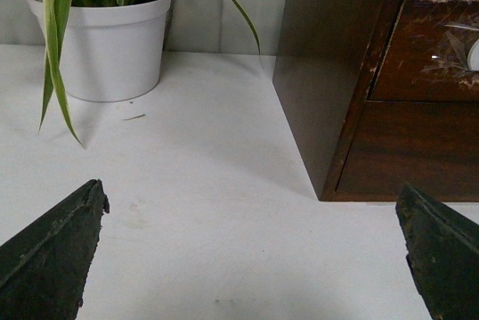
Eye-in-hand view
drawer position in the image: (427, 53)
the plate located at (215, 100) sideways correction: no plate in this image
